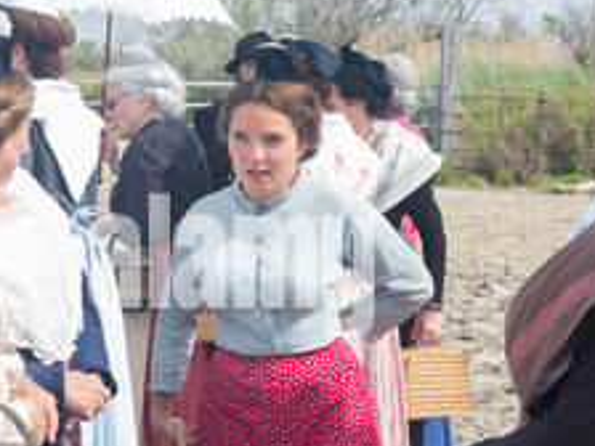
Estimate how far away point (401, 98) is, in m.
4.873
